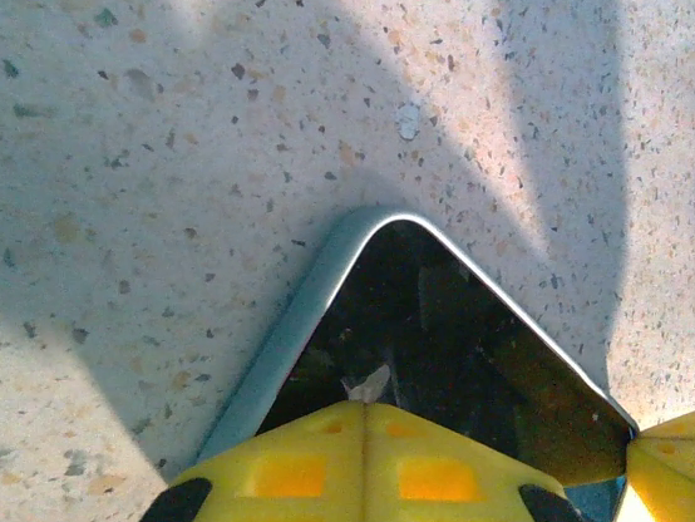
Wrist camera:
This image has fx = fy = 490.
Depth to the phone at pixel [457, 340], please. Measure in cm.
approx. 11.7cm
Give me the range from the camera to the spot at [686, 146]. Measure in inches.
approx. 7.5in
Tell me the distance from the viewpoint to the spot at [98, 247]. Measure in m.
approx. 0.077m
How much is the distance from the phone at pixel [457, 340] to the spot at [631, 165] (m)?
approx. 0.102m
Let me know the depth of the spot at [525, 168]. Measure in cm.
approx. 13.4cm
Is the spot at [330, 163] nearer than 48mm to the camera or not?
no
